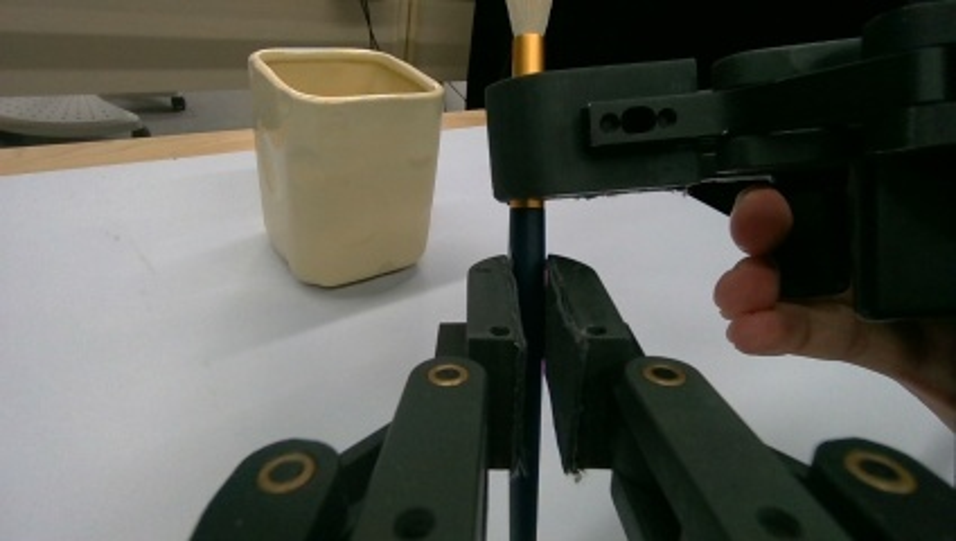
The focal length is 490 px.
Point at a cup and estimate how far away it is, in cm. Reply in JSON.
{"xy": [346, 107], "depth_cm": 21.1}
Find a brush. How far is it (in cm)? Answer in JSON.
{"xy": [528, 235], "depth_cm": 9.4}
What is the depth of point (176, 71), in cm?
121.6
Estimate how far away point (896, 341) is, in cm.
13.6
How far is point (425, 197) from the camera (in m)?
0.27
